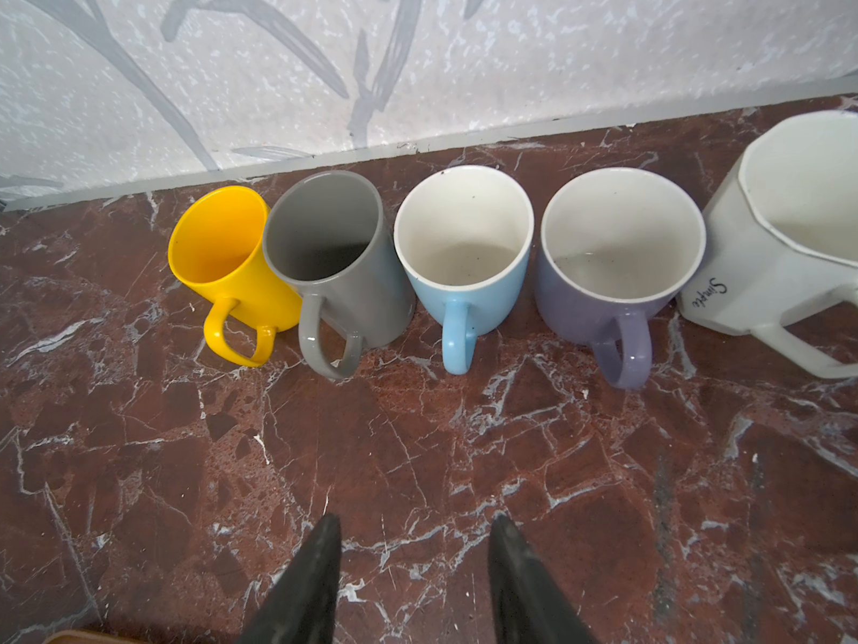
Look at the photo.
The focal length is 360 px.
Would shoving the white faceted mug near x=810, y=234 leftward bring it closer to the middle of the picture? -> yes
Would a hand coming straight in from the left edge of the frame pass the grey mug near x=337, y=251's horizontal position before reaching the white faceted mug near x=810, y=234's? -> yes
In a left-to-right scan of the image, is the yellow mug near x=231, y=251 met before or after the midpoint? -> before
